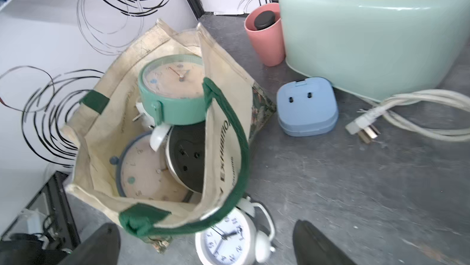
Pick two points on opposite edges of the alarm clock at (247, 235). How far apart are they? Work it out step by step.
Physical size ≈ 11.6 cm
Edges: (204, 264), (271, 220)
Size in pixels = √((271 − 204)² + (264 − 220)²) = 80 px
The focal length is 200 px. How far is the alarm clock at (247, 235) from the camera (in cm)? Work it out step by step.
Distance = focal length × physical size / size in pixels = 200 × 11.6 / 80 = 29.0 cm
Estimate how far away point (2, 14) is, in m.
0.462
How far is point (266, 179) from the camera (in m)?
0.341
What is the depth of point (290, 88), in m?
0.362
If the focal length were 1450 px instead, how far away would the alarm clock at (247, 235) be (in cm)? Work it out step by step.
Distance = focal length × physical size / size in pixels = 1450 × 11.6 / 80 = 210.2 cm
